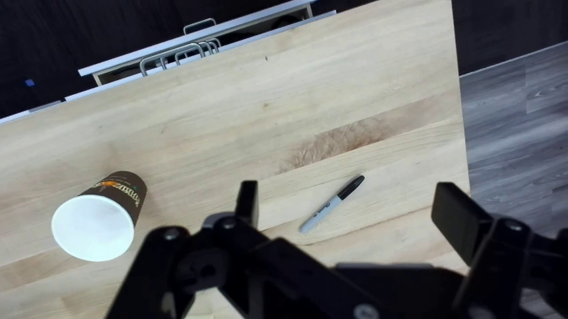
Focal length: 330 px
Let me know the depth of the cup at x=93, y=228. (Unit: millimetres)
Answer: The depth is 387 mm.
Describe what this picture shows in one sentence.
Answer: A black gripper is above a light wooden tabletop with a paper cup on the left and a gray marker with a black cap near the middle, with an open drawer or tray holding metal handles or wire loops along the far edge.
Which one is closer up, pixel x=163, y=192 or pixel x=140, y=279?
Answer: I'd say pixel x=140, y=279.
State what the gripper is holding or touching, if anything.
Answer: The gripper isn't visibly holding anything.
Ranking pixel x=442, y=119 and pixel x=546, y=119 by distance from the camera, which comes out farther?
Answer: The more distant is pixel x=546, y=119.
